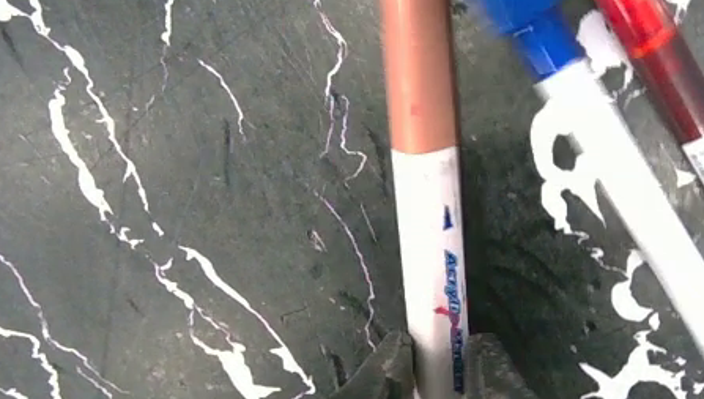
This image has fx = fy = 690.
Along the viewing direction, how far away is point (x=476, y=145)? 13.6 centimetres
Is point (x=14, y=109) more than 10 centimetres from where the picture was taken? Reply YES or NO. YES
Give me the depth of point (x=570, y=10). 12.4 centimetres
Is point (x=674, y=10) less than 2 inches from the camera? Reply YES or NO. NO
